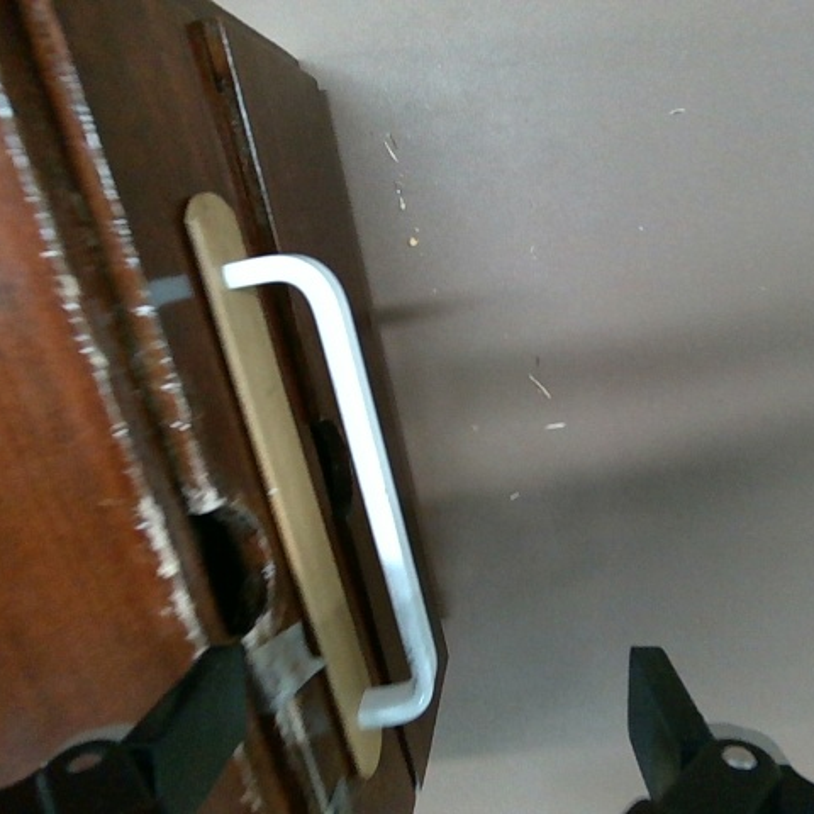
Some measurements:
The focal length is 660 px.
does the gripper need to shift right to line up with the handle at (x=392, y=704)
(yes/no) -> No
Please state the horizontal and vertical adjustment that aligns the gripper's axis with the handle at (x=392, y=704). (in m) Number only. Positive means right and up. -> -0.019, -0.042
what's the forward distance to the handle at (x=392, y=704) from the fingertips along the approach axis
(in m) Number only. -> 0.055
